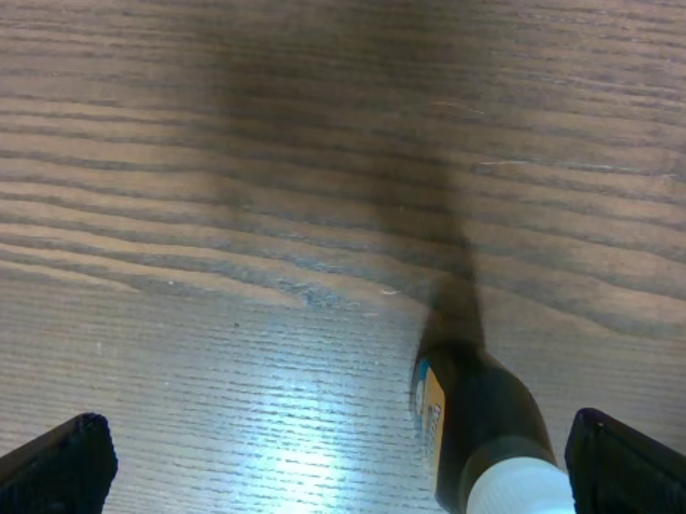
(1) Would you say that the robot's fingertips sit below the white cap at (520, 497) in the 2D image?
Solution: No.
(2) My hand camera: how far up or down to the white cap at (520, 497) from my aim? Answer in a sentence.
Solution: Go 1.8cm down.
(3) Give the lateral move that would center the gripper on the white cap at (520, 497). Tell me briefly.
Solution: Estimate: 4.2cm to the right.
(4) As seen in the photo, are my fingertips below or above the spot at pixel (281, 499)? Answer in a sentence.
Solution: The fingertips appear above the spot at pixel (281, 499) in the photo.
